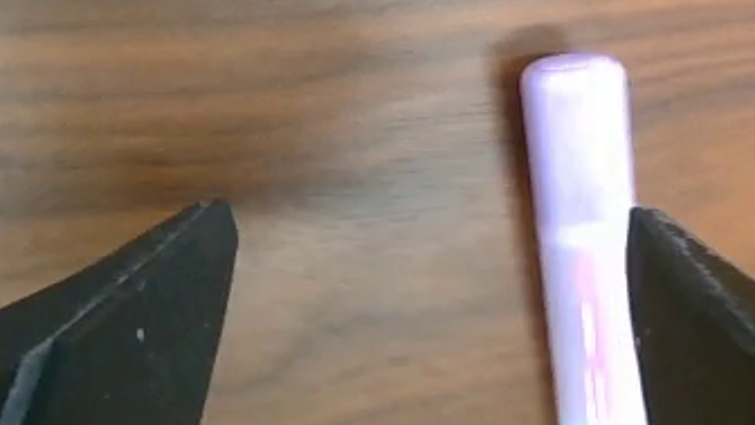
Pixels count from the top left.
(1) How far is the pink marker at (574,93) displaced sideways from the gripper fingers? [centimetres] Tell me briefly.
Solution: For the pink marker at (574,93): 3 cm right.
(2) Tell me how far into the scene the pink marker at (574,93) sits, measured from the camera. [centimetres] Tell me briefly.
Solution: Around 21 cm.
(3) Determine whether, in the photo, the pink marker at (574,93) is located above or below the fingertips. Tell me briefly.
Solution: The pink marker at (574,93) appears above the fingertips in the photo.
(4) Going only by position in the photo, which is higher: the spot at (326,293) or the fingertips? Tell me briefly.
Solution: The fingertips are higher in the photo.
